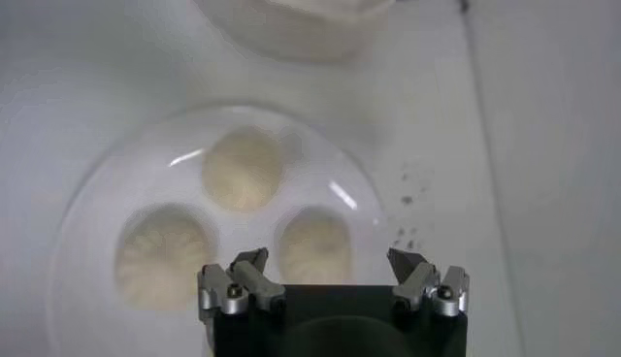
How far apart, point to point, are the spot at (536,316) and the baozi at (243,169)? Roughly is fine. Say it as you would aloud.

Forty-two centimetres

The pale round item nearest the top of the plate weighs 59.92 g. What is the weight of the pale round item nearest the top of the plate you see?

It weighs 59.92 g.

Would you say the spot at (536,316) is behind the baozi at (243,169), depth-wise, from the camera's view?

Yes

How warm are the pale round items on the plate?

Can't tell from the photo

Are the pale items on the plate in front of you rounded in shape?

Yes, they are all rounded.

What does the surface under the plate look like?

Smooth and whitish-grey, with small dark marks

